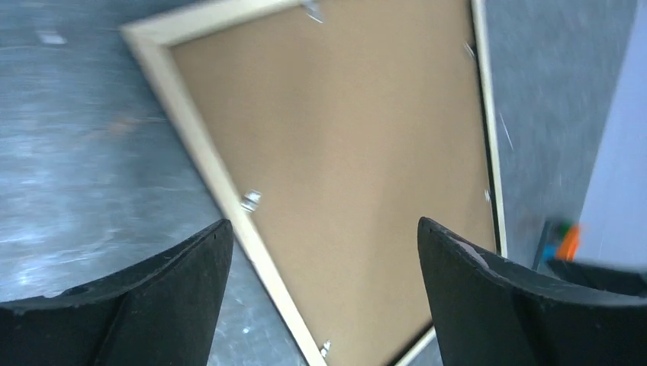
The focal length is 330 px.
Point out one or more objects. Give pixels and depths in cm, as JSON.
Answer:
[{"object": "frame rail", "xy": [206, 145], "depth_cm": 24.4}]

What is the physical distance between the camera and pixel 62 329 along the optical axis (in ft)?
0.17

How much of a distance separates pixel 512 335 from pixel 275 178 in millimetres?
229

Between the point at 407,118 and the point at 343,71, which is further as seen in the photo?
the point at 407,118

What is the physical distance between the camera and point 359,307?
37.6cm

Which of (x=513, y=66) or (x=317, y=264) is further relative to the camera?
(x=513, y=66)

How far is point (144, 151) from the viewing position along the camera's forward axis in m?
0.22

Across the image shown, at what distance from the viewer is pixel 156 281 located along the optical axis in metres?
0.08

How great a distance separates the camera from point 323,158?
0.30 m

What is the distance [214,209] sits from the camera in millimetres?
258

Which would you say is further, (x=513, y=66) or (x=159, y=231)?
(x=513, y=66)

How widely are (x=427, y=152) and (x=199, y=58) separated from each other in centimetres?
26.1

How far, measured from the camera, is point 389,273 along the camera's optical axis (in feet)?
1.28

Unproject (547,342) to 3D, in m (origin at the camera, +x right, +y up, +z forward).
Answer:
(0.041, -0.030, 0.061)

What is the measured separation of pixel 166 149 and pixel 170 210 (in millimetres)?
45

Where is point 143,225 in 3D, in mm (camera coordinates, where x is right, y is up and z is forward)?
(-131, -29, 232)

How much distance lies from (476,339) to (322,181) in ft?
0.75

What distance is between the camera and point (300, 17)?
0.26 metres
